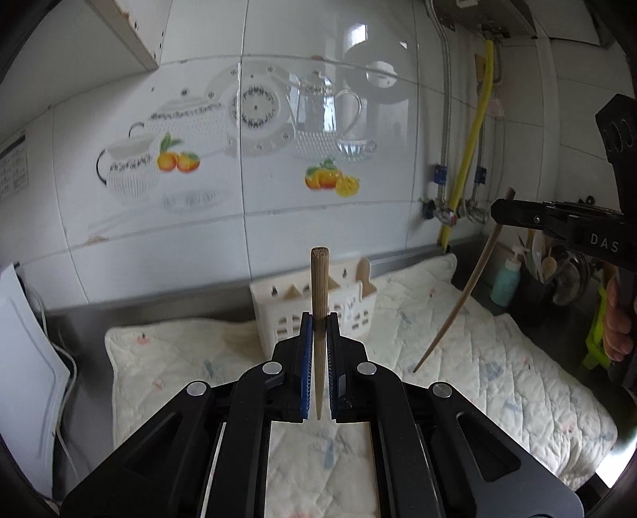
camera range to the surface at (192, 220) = 330 millimeters
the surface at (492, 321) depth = 439 millimeters
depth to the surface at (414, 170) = 449 millimeters
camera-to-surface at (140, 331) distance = 319 millimeters
